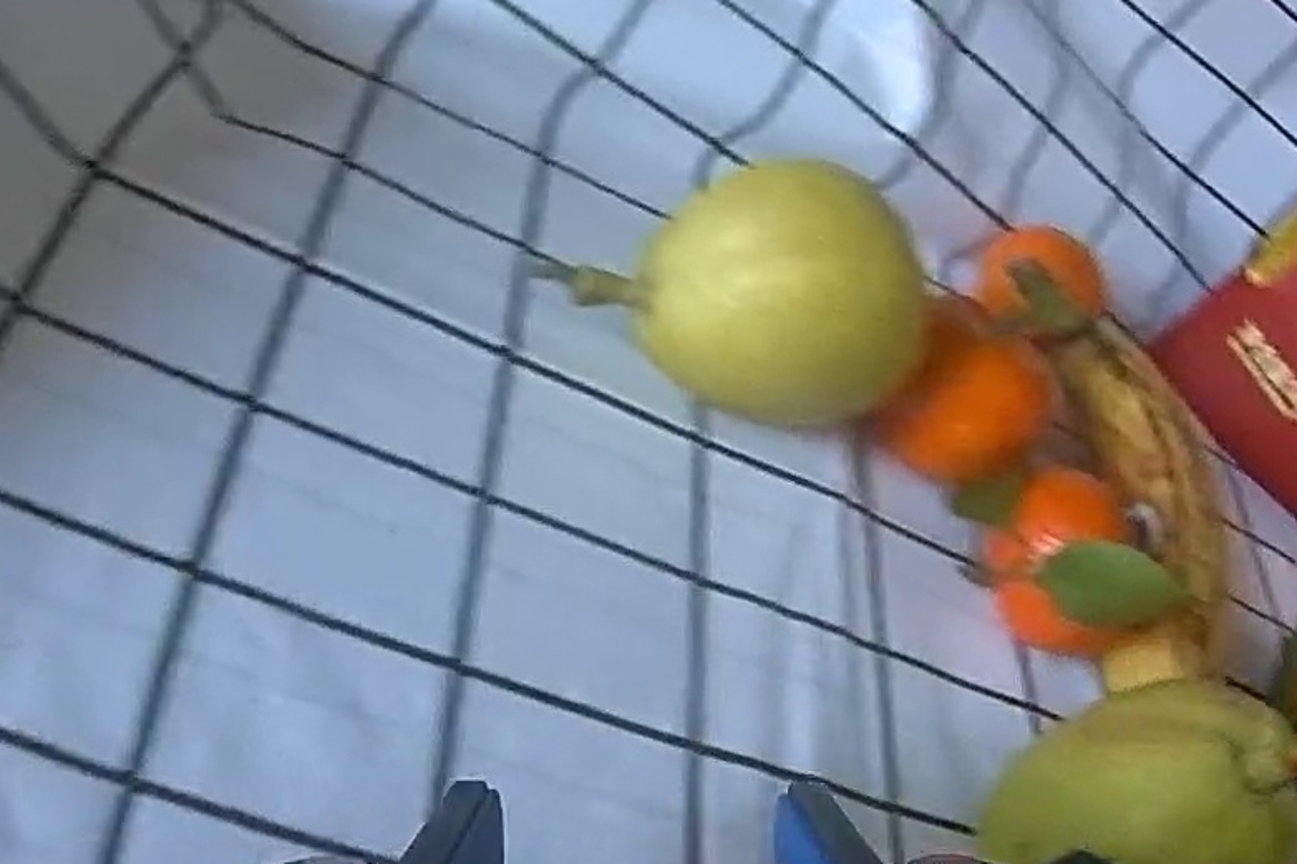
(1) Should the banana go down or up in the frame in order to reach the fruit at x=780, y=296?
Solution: up
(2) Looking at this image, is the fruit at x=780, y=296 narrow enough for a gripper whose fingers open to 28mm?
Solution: no
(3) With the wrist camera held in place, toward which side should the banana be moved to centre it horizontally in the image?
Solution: left
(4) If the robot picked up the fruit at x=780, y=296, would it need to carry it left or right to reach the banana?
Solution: right
